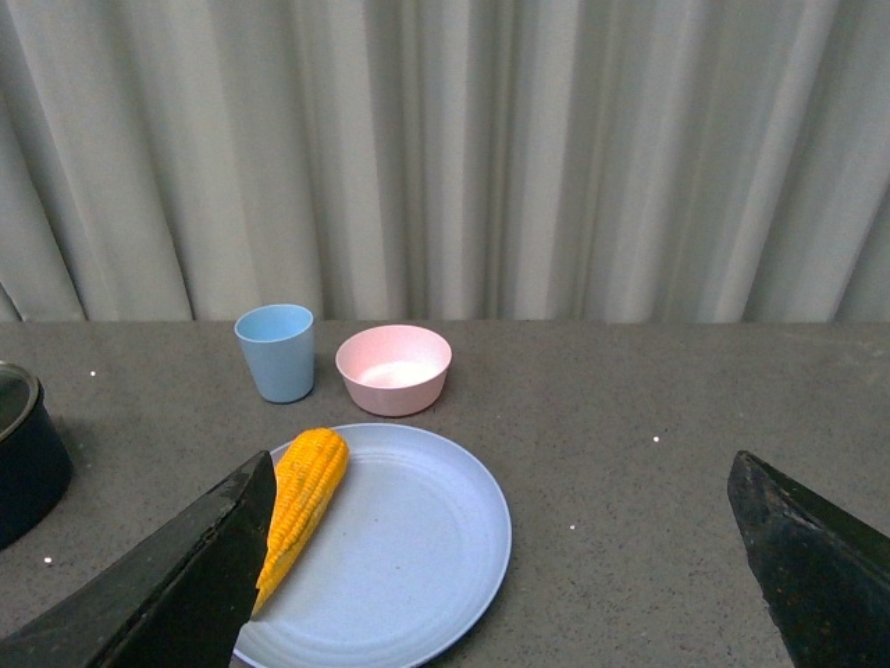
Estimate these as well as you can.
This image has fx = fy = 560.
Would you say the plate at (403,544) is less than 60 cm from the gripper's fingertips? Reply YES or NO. YES
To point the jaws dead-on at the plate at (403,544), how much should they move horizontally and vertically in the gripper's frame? left by 4.0 cm and down by 27.0 cm
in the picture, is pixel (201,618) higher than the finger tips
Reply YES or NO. NO
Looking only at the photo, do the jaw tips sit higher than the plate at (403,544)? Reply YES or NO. YES
